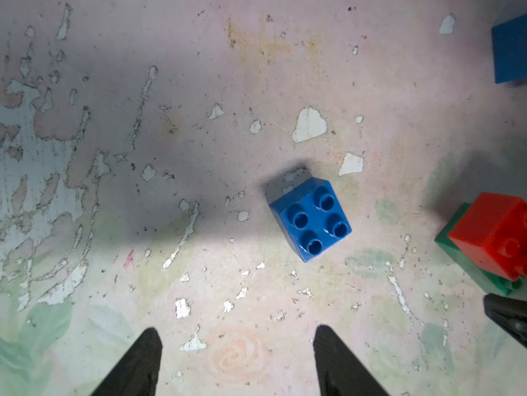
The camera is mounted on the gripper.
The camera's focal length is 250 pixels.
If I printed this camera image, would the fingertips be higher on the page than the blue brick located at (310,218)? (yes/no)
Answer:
no
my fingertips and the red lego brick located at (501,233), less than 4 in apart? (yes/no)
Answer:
no
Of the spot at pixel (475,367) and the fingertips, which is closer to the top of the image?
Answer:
the fingertips
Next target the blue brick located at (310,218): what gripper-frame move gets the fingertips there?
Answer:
right: 1.5 in, then up: 0.6 in, then forward: 1.9 in
